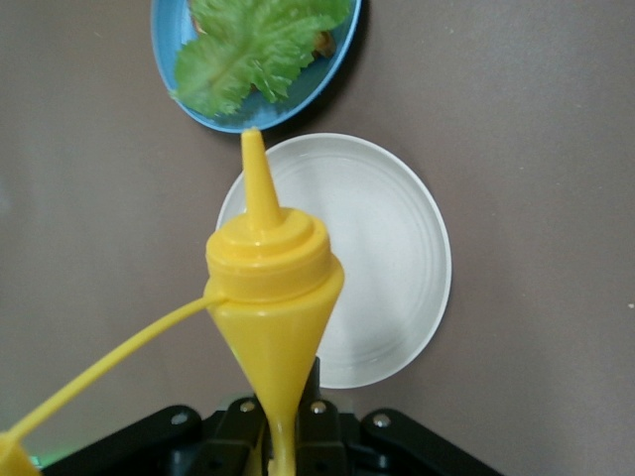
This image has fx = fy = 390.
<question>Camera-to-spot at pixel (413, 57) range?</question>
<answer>0.29 m</answer>
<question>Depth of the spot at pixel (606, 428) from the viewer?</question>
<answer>0.25 m</answer>
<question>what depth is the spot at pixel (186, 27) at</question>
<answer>0.37 m</answer>
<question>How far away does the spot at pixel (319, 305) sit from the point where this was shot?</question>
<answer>0.11 m</answer>
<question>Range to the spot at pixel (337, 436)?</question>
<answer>0.10 m</answer>
